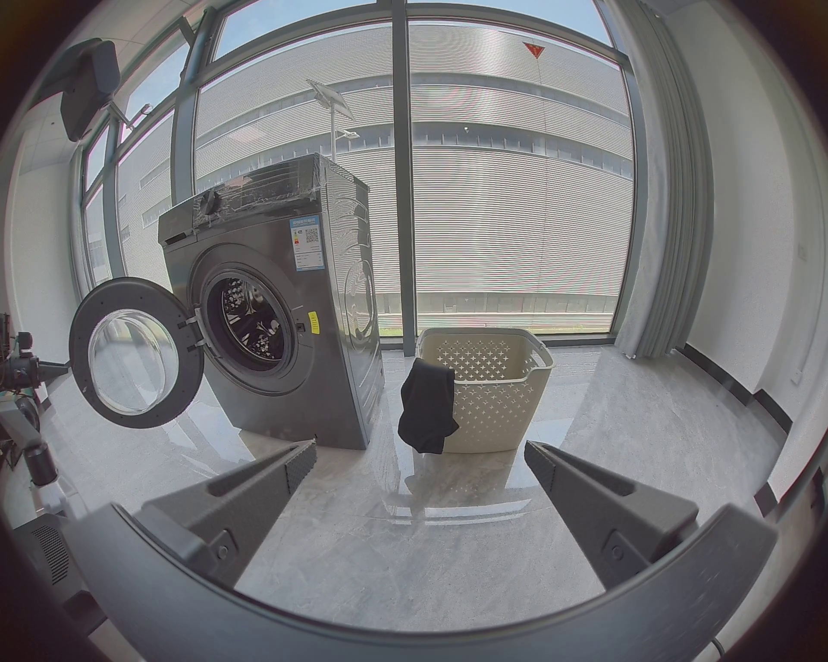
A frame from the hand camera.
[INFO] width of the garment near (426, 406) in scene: 131 millimeters
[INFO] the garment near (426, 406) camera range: 539 millimeters
